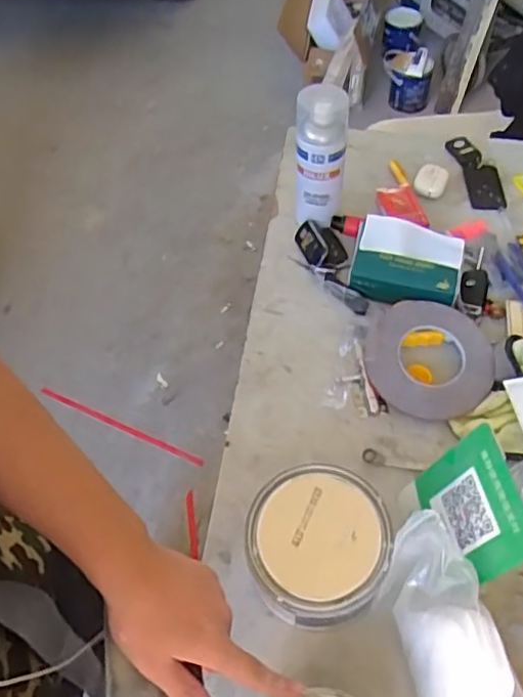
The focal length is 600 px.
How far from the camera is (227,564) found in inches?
23.63

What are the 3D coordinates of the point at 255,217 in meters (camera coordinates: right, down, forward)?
(-0.017, -0.391, 1.785)

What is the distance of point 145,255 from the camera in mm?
1763

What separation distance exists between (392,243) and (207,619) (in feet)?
1.571

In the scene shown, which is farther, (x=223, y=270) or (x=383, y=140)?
(x=223, y=270)

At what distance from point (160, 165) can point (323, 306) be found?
141.7 cm

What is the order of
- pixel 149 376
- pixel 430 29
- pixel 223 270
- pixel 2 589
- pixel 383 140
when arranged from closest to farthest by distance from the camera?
pixel 2 589, pixel 383 140, pixel 149 376, pixel 223 270, pixel 430 29

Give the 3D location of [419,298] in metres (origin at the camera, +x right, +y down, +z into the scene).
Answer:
(0.196, -0.063, 0.736)

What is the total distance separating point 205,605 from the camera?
18.61 inches

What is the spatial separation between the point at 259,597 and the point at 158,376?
0.995 metres

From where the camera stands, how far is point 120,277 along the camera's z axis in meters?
1.715

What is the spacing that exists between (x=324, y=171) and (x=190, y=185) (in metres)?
1.290

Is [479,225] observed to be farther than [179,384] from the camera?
No

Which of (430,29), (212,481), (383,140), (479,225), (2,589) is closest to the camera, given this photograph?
(2,589)

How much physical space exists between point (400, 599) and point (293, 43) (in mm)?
1999

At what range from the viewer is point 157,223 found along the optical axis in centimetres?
185.2

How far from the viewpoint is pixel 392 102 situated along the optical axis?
209.5 cm

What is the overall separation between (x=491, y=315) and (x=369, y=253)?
173 millimetres

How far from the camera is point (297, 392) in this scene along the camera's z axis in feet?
2.309

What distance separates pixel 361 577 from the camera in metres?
0.528

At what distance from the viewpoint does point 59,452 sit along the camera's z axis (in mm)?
448

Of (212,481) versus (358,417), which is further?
(212,481)

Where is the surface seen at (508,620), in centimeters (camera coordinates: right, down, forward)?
(22.5, 24.8, 55.0)
